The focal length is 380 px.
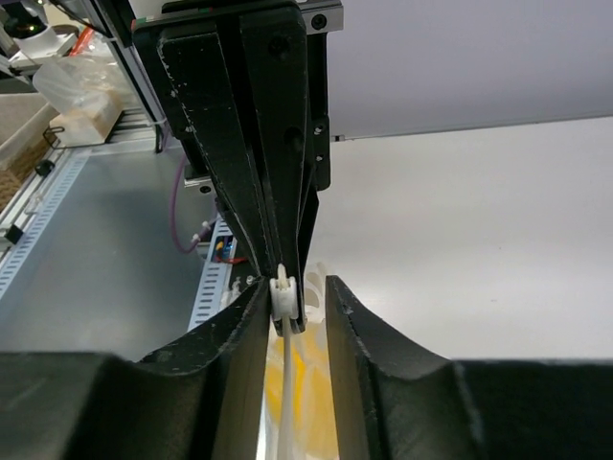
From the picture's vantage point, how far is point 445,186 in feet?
2.007

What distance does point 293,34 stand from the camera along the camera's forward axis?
12.8cm

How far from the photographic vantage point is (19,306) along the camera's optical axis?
1.945 feet

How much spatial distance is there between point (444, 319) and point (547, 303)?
0.128 meters

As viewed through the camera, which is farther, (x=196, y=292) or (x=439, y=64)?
(x=439, y=64)

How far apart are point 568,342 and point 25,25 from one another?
153.7cm

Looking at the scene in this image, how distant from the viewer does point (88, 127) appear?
0.816m

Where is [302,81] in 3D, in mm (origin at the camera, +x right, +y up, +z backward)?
(-2, 56, -137)

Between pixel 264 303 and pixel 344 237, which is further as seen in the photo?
pixel 344 237

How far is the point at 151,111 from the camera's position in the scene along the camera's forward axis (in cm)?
77.4

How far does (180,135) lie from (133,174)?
2.189 ft

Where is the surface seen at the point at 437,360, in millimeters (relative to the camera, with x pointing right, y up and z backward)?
(26, -25, -74)

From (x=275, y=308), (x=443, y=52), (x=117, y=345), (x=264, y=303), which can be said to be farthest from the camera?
(x=443, y=52)

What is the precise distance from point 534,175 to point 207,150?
60.9cm

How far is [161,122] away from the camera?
31.09 inches

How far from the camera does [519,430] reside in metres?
0.030

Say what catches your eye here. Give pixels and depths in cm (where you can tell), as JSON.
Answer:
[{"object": "slider", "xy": [284, 296], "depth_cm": 15.2}, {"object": "zip-top bag", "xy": [288, 403]}]

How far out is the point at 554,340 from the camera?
434 millimetres
